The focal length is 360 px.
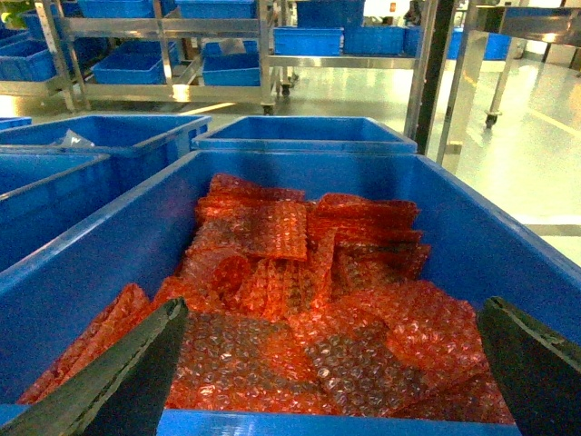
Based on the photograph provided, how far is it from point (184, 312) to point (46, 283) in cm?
18.0

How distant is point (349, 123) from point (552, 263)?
81.5 centimetres

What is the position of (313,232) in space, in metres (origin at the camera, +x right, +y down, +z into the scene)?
(0.022, 0.009, 0.456)

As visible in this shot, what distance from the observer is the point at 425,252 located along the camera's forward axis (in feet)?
1.530

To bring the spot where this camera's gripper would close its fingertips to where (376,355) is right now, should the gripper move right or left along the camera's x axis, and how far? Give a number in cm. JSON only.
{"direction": "right", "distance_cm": 4.8}

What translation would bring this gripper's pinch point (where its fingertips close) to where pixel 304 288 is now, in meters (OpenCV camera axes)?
(-0.001, 0.039, 0.256)

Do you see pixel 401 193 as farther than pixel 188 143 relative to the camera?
No

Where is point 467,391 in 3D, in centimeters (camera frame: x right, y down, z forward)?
(11.3, 11.0, 23.9)

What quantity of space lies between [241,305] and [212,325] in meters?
0.052

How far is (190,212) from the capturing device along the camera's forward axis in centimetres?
48.5

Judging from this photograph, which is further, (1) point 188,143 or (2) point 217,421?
(1) point 188,143

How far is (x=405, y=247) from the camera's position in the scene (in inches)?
18.55

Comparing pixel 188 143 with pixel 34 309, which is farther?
pixel 188 143

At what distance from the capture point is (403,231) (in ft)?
1.572

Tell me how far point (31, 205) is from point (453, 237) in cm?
46.0

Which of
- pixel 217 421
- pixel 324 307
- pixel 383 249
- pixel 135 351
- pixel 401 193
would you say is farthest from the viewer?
pixel 401 193

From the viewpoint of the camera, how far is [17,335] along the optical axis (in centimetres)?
20.8

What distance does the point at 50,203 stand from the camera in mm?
419

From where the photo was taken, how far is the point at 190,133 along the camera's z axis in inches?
33.17

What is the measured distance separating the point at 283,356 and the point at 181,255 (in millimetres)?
232

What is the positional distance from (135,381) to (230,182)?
46.2cm

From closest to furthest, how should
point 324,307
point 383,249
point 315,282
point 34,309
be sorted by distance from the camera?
point 34,309
point 324,307
point 315,282
point 383,249

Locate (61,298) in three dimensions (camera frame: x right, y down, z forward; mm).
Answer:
(-157, 49, 242)

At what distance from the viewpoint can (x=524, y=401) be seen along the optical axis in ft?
0.275

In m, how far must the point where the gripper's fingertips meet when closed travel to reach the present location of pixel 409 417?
0.166

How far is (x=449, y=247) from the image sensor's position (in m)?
0.406

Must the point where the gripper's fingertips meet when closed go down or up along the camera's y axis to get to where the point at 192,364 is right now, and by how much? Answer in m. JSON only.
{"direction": "down", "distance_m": 0.066}
